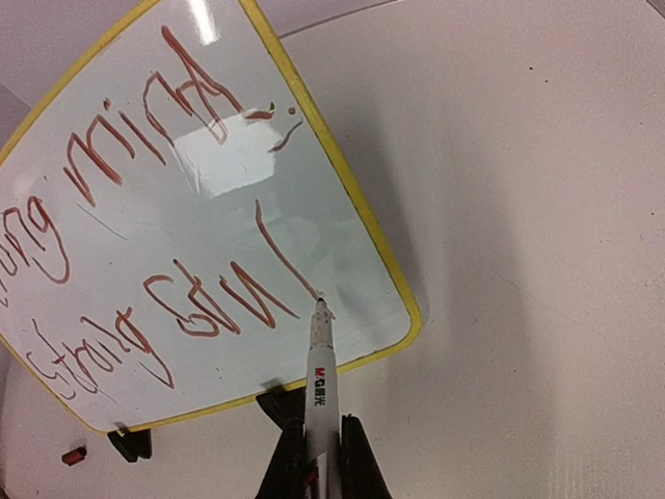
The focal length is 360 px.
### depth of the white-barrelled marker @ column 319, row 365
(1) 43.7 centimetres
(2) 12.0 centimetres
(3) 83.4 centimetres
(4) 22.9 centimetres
(2)

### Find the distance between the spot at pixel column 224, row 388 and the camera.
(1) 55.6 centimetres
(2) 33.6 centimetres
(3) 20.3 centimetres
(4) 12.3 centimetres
(3)

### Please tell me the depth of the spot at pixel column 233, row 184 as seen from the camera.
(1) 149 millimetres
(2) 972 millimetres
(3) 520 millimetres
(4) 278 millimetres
(1)

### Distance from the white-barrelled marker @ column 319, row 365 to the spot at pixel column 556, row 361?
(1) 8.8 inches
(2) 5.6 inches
(2)

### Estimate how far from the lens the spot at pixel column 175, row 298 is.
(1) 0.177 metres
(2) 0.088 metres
(1)

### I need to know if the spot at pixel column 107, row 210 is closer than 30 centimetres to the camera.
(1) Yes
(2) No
(1)

